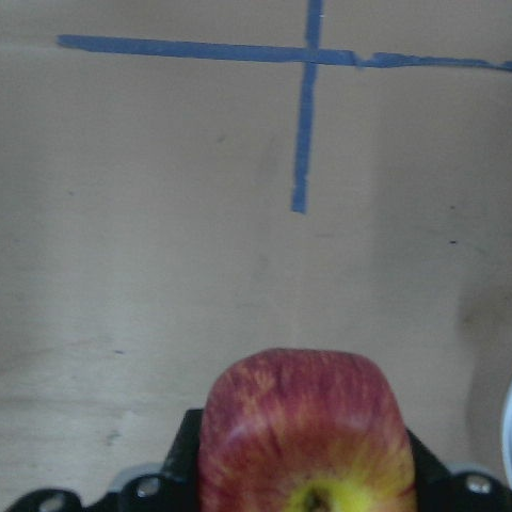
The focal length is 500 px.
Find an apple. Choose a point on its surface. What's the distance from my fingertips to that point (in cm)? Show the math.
Where the fingertips would meet: at (289, 436), depth ≈ 16.0 cm
Apple: at (304, 432), depth ≈ 11.8 cm
Forward = object depth − fingertip depth = 11.8 − 16.0 = -4.2 cm
Right of the fingertips ≈ 0.0 cm
Down from the fingertips ≈ -1.6 cm
Straight-line distance = √(forward² + right² + down²) = √((-4.2)² + 0.0² + (-1.6)²) = 4.5 cm
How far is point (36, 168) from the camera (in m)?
0.324
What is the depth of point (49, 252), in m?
0.329
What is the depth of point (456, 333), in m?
0.341
